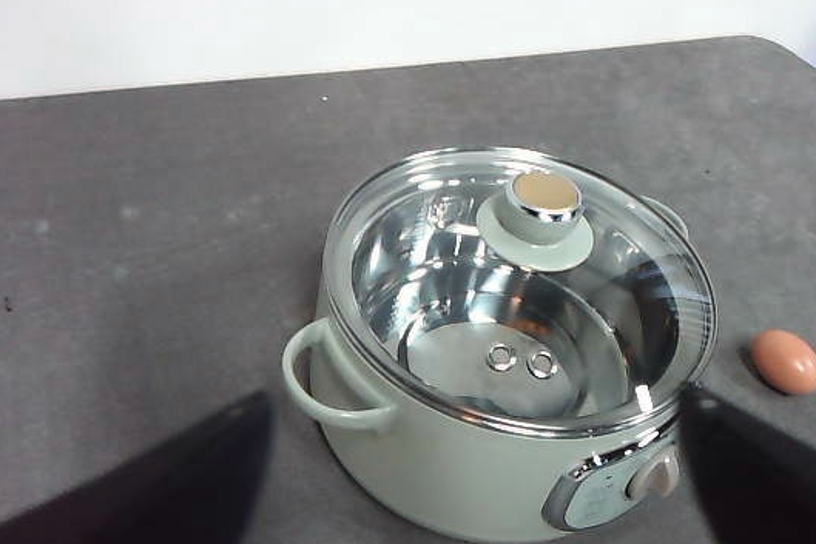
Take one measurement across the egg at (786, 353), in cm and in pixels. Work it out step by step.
Physical size ≈ 4.9 cm
Edge pixels: (786, 332), (786, 392)
Size in the image = 392 - 332 = 60 px
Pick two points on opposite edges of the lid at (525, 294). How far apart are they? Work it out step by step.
Physical size ≈ 23.4 cm
Edge pixels: (330, 226), (706, 358)
Size in the image = √((706 - 330)² + (358 - 226)²) = 398 px
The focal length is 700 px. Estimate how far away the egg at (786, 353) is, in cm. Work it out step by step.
Distance = focal length · physical size / size in the image = 700 · 4.9 / 60 = 57.2 cm
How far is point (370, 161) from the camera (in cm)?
70.6
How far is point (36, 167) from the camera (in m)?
0.614
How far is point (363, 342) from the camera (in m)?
0.360
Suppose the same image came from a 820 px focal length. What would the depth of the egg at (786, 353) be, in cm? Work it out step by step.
Distance = focal length · physical size / size in the image = 820 · 4.9 / 60 = 67.0 cm
